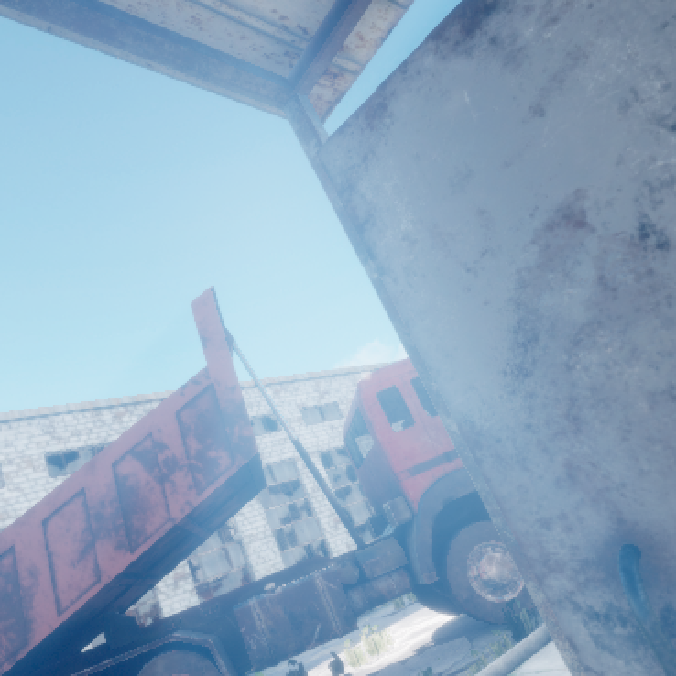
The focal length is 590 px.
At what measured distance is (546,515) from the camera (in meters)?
0.94

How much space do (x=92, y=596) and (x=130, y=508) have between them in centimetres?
117

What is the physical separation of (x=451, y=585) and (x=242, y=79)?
7209 millimetres

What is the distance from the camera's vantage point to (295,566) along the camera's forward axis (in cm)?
815

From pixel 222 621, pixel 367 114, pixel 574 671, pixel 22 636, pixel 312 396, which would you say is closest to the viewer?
pixel 367 114

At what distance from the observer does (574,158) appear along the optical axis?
940mm

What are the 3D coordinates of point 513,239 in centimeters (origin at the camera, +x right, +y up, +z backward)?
(27, 16, -99)

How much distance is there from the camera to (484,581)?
765cm

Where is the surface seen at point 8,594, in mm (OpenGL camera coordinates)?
(-4257, -3307, -6931)

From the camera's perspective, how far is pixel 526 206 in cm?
98

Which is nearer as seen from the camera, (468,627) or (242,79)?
(242,79)

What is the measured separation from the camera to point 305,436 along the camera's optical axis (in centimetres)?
3060

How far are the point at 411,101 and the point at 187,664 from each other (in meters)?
7.68

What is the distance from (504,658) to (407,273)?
5.84 metres

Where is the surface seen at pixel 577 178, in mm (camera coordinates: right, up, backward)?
(348, 234, -936)

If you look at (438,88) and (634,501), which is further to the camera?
(438,88)

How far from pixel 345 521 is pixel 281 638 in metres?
2.38

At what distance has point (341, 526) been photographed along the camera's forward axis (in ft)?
95.0

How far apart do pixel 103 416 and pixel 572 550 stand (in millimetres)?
25776

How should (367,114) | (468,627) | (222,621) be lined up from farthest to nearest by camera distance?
1. (468,627)
2. (222,621)
3. (367,114)

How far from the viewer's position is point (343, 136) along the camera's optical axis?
1.19 m

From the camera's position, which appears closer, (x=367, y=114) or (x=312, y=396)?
(x=367, y=114)

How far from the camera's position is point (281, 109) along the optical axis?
6.74 feet
